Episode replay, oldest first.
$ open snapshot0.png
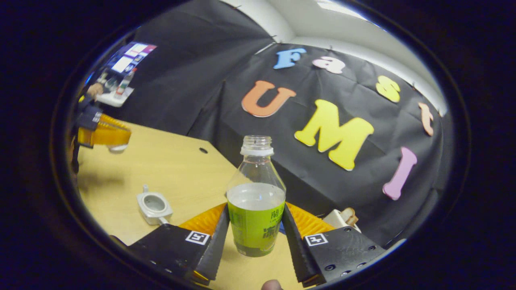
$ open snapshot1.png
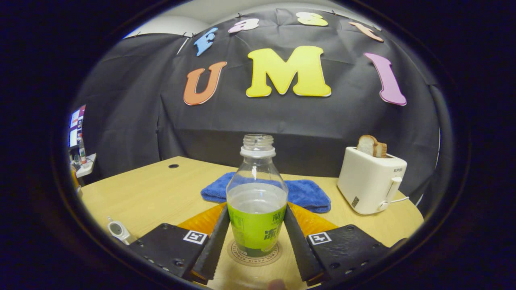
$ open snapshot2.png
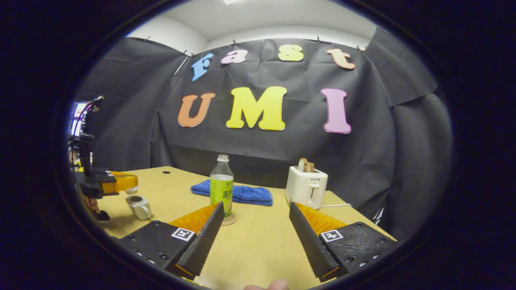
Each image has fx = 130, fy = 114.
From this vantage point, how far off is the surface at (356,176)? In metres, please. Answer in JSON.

{"answer_m": 0.555}

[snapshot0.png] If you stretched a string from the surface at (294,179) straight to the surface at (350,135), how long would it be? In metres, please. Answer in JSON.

{"answer_m": 0.387}

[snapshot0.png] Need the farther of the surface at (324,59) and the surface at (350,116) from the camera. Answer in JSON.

{"answer": "surface at (324,59)"}

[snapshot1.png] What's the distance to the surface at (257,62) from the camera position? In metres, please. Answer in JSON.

{"answer_m": 0.487}

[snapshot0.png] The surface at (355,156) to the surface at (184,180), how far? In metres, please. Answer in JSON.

{"answer_m": 0.741}

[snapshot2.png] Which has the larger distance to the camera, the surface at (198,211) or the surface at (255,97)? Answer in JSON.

{"answer": "surface at (255,97)"}

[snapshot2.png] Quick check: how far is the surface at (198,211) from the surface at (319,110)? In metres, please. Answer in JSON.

{"answer_m": 0.726}

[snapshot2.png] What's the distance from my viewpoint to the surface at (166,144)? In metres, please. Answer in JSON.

{"answer_m": 0.894}

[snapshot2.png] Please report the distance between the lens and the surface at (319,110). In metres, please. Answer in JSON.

{"answer_m": 0.634}

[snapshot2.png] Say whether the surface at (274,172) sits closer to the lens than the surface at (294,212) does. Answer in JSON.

{"answer": false}

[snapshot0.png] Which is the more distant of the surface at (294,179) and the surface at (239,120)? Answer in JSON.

{"answer": "surface at (239,120)"}

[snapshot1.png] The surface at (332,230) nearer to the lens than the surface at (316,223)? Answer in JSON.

{"answer": true}

